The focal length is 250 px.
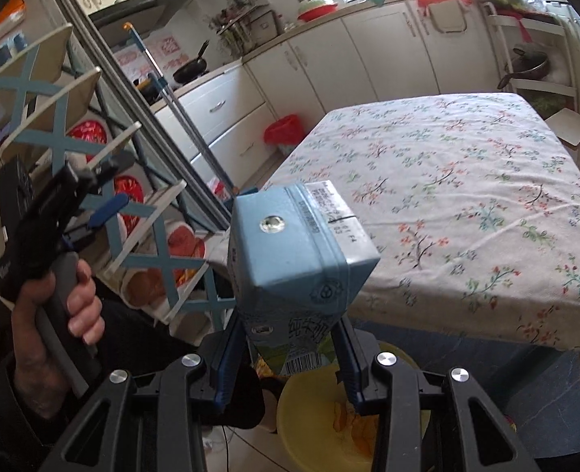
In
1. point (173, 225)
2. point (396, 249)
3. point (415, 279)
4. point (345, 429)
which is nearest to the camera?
point (415, 279)

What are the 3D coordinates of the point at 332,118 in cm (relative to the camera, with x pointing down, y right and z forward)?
(-28.4, 10.3, 55.1)

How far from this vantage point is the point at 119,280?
0.51m

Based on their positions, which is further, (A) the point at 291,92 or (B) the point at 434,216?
(A) the point at 291,92

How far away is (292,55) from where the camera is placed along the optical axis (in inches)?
48.44

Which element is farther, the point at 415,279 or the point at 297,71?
the point at 297,71

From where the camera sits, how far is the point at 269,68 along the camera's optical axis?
136.3 centimetres

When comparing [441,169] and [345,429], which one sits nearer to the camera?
[441,169]

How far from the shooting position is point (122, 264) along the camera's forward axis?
15.06 inches

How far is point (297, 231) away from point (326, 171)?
1.047 feet

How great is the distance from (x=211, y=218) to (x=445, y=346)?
2.497 ft

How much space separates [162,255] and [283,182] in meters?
0.28

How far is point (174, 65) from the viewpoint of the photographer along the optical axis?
151.1cm

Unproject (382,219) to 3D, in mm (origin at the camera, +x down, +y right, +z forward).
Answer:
(-18, 96, 247)

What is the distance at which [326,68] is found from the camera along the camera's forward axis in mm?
1214

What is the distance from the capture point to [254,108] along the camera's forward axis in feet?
5.00

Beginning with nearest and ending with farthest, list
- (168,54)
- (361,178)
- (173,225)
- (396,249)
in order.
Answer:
1. (396,249)
2. (361,178)
3. (173,225)
4. (168,54)

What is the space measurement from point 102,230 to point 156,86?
0.56 meters

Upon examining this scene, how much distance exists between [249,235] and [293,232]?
0.047 feet

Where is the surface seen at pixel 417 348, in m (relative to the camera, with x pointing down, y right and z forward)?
(0.261, 0.304, 0.495)

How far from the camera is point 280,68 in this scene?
4.370ft

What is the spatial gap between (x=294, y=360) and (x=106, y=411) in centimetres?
10.2

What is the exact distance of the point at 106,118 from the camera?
0.41 m
